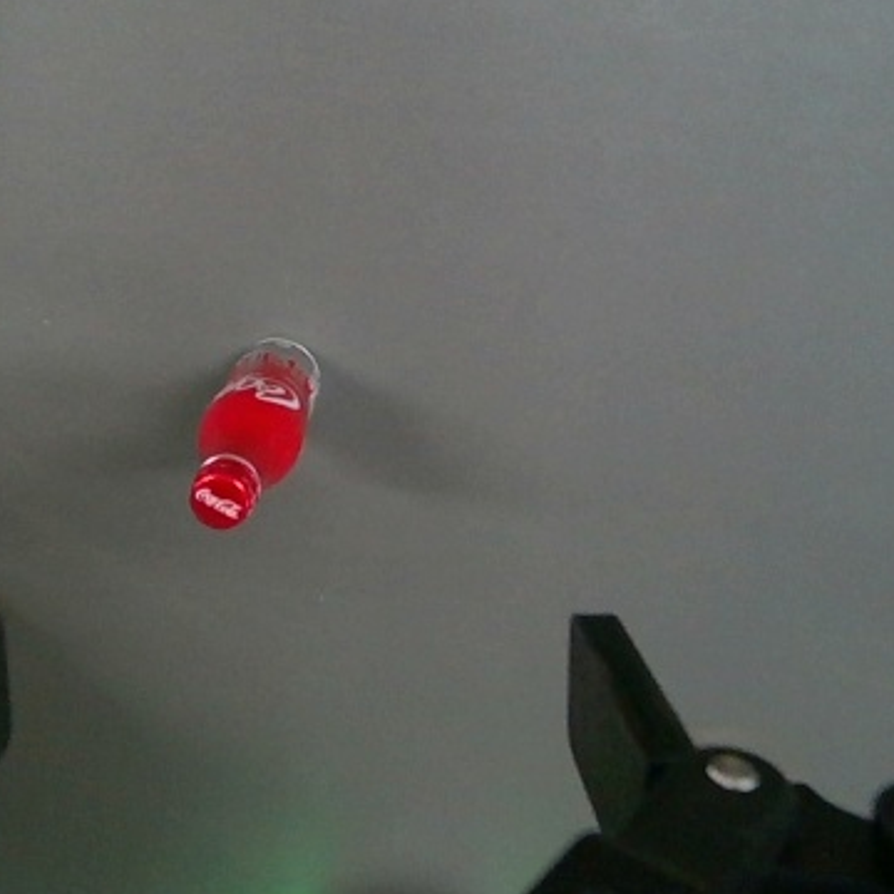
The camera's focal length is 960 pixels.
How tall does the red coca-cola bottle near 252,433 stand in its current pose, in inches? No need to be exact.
Its top is 8 inches up.
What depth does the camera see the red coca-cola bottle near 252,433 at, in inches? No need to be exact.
Maybe 18 inches.
